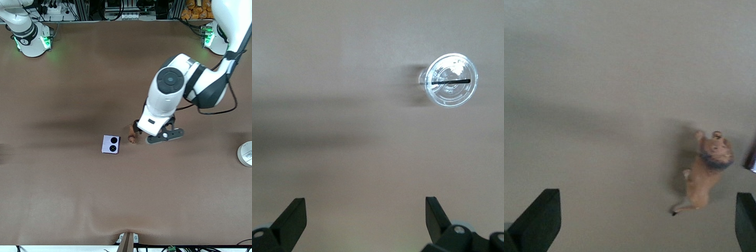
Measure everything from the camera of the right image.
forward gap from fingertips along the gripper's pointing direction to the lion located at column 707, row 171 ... 14 centimetres.
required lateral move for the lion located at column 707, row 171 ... Right.
